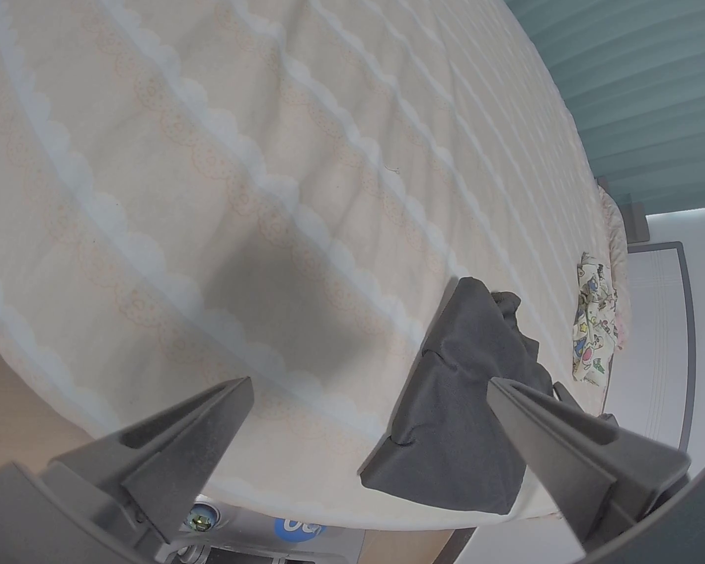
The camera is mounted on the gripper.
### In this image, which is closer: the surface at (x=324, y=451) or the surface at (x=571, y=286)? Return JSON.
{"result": "surface at (x=324, y=451)"}

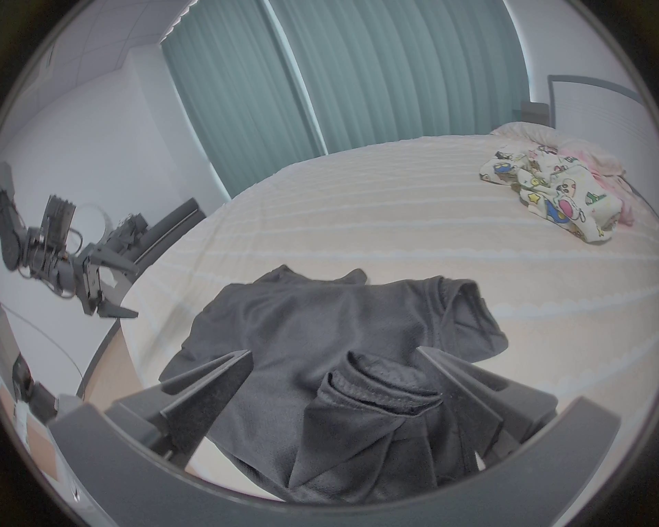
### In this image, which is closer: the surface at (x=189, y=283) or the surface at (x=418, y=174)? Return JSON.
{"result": "surface at (x=189, y=283)"}

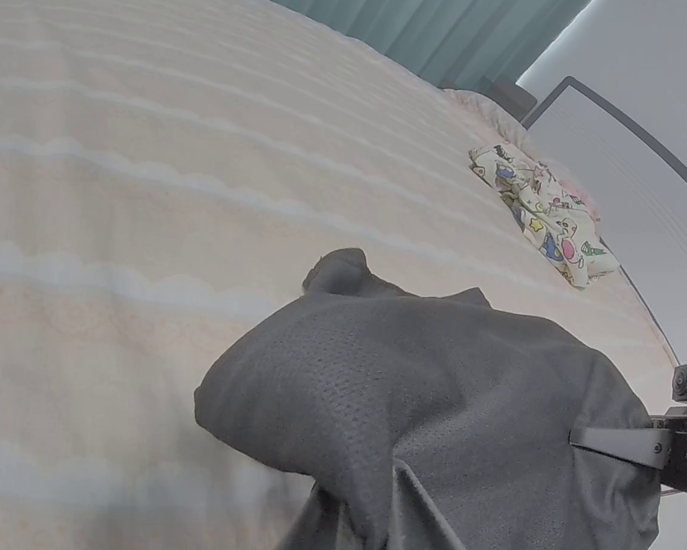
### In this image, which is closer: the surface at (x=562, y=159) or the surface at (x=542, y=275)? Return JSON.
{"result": "surface at (x=542, y=275)"}

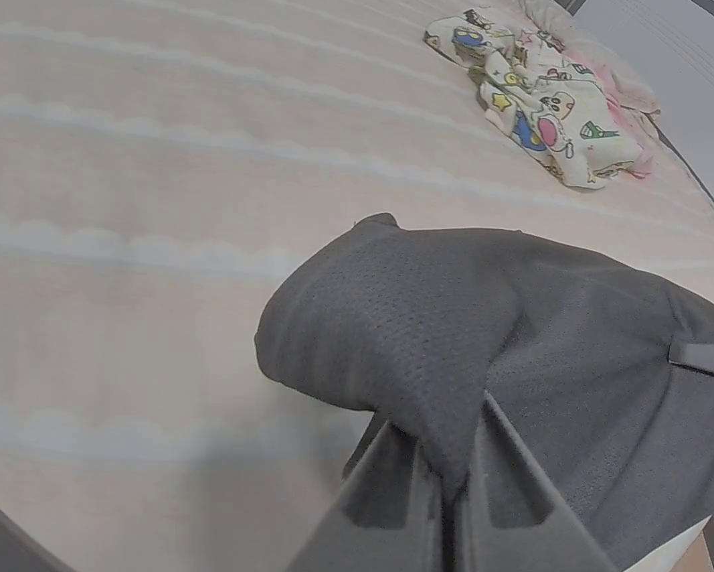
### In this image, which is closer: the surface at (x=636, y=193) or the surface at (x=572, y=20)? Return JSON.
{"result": "surface at (x=636, y=193)"}

